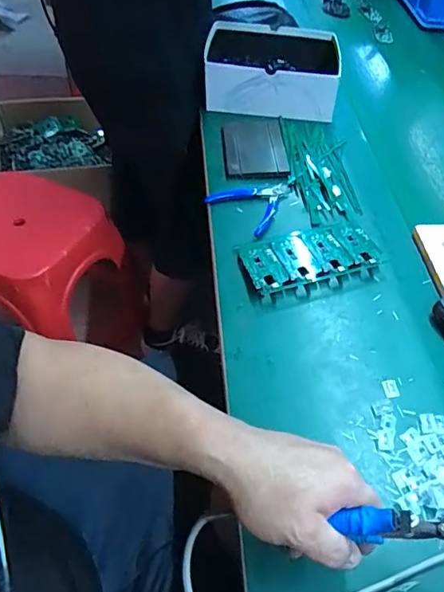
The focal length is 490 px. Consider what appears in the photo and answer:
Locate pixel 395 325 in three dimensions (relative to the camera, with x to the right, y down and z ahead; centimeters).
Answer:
(22.4, 3.8, 60.8)

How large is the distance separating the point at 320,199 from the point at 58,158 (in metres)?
0.991

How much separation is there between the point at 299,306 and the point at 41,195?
76.2cm

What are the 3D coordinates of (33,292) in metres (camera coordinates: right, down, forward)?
(-0.379, -0.006, 1.063)

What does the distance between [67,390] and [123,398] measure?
4.4 centimetres

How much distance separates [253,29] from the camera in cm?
101.0

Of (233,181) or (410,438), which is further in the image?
(233,181)

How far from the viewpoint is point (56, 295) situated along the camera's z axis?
3.576 feet

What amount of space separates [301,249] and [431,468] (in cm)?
33.4

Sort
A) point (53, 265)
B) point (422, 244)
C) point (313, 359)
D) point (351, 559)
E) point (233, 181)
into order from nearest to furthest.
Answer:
point (351, 559)
point (313, 359)
point (422, 244)
point (233, 181)
point (53, 265)

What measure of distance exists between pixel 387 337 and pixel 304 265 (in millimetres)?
147

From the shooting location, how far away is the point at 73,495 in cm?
57.3

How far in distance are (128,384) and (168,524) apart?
0.251m

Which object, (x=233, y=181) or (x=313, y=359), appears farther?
(x=233, y=181)

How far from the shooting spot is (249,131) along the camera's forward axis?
2.921ft

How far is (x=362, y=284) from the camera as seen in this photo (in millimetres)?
662

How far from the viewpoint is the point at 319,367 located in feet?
1.842

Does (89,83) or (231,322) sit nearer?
(231,322)

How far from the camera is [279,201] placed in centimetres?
76.2

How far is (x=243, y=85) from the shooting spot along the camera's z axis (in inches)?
35.08

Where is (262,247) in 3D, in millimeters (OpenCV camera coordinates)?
(59, -68, 689)

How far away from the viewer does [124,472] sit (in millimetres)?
587

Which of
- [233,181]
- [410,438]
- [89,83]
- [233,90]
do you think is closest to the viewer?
[410,438]
